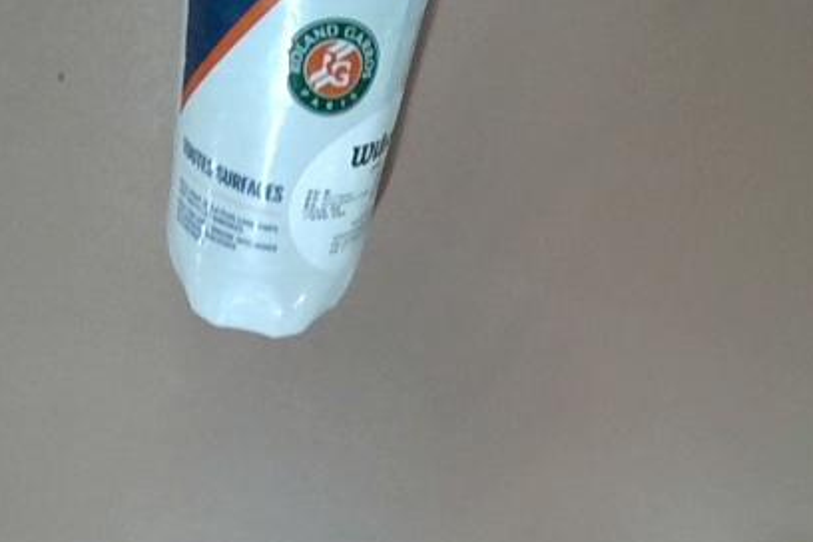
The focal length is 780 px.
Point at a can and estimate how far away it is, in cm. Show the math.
Location: (307, 78)
Edges: (184, 73), (402, 90)
Span in pixels = √((402 − 184)² + (90 − 73)²) = 219 px
True span ≈ 6.8 cm
Depth = focal length × true span ÷ span in pixels = 780 × 6.8 ÷ 219 = 24.2 cm
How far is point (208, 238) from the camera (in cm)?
26.9
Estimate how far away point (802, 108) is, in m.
0.308
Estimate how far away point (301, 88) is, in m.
0.227
